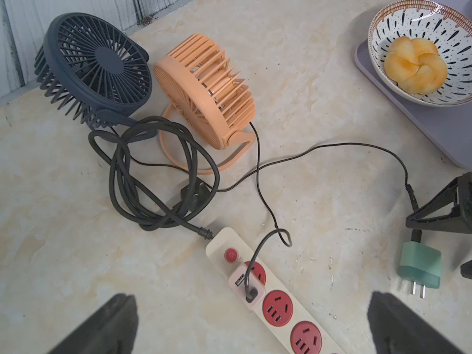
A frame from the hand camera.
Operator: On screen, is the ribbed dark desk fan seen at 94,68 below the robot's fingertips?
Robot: No.
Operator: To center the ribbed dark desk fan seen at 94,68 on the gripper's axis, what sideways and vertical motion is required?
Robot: 0.183 m left; 0.044 m up.
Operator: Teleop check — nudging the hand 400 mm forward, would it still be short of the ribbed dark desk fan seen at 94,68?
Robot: No.
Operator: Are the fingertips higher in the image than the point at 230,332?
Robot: Yes.
